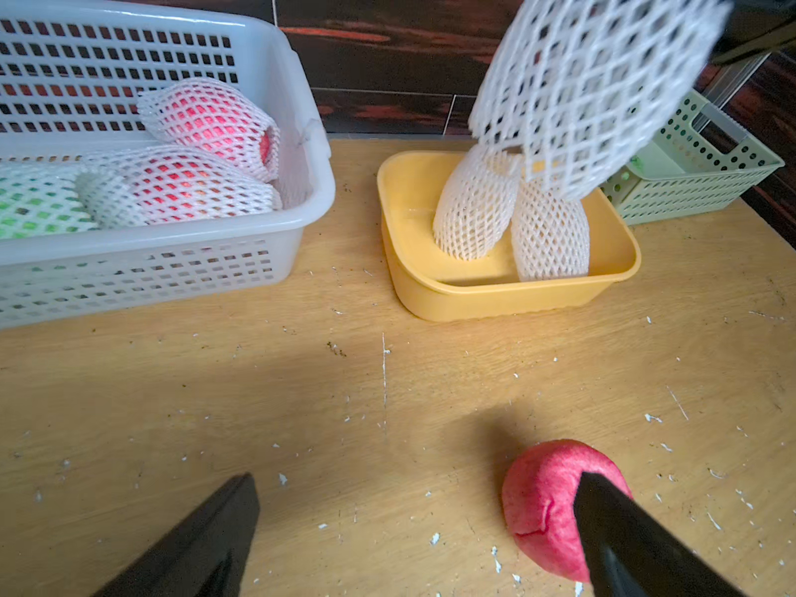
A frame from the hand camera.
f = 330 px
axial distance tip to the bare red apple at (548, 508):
5.3 centimetres
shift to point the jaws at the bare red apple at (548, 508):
right: 7.5 centimetres, down: 8.8 centimetres
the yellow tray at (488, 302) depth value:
28.0 centimetres
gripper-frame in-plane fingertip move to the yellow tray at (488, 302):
right: 6.6 centimetres, down: 3.9 centimetres
